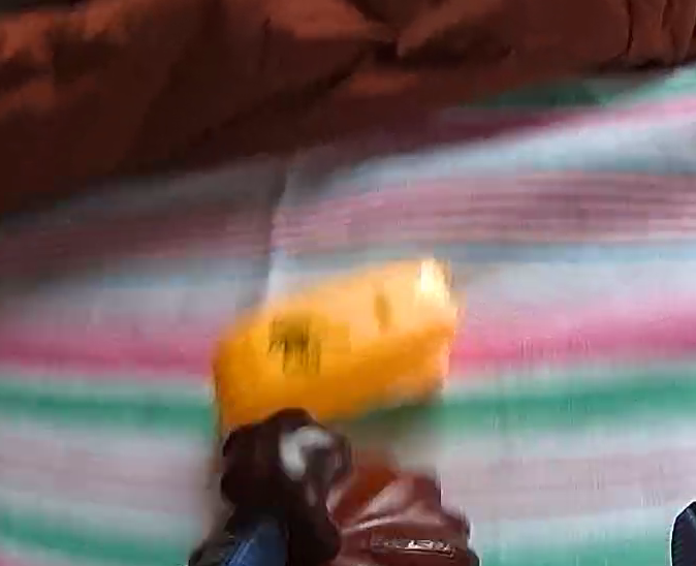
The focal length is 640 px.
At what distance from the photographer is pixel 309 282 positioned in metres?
0.206

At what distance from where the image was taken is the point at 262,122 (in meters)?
0.229

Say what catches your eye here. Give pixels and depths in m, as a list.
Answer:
- orange block (335, 343): 0.161 m

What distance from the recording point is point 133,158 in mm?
236

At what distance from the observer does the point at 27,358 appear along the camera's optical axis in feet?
0.724

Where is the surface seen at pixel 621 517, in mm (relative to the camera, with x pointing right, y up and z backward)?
(69, -61, -145)

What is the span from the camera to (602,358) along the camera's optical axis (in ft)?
0.558

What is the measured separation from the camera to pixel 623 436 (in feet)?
0.515

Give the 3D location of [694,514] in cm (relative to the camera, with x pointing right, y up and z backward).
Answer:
(6.0, -4.1, -9.4)

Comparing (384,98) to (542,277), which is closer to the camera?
(542,277)

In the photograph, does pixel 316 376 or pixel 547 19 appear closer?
pixel 316 376

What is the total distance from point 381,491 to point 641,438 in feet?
0.253

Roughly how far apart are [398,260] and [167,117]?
4.03 inches

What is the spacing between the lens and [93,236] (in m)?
0.247

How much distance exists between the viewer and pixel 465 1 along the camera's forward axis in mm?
219

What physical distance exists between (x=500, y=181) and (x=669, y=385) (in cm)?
8.7

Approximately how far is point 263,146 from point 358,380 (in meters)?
0.113
